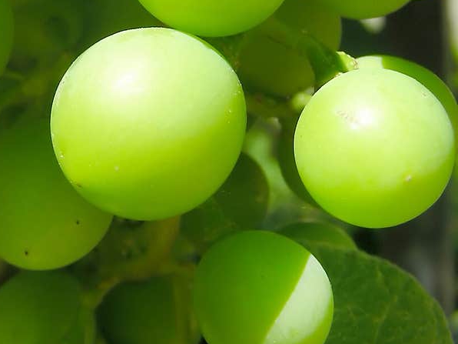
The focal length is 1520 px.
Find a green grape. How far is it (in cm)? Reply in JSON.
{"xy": [148, 123], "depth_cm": 12.2}
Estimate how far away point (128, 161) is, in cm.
12.2
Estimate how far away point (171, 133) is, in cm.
12.2
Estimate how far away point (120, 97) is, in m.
0.122
